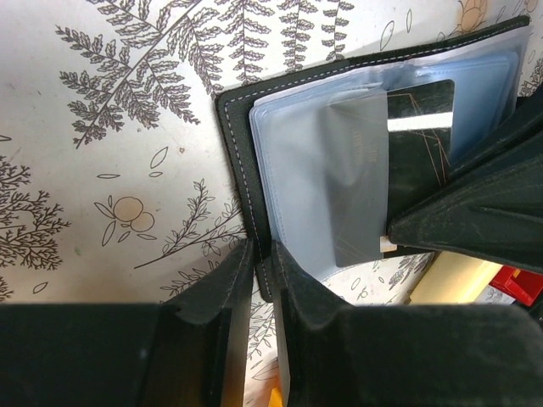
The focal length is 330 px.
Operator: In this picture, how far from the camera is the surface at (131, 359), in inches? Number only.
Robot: 1.2
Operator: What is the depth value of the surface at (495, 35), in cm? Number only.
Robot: 15.6
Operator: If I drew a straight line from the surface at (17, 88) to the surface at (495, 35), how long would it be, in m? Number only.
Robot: 0.196
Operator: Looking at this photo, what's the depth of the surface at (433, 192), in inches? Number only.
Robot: 6.1
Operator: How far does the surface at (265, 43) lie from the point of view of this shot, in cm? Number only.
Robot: 12.0
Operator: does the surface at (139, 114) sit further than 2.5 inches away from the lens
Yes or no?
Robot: Yes.
